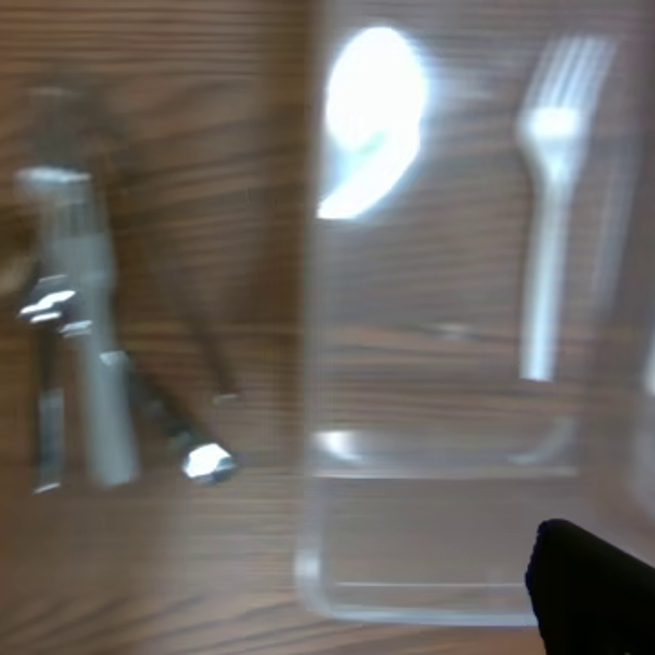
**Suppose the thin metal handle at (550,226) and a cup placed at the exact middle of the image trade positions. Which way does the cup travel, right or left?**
Right.

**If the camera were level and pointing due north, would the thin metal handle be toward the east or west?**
East.

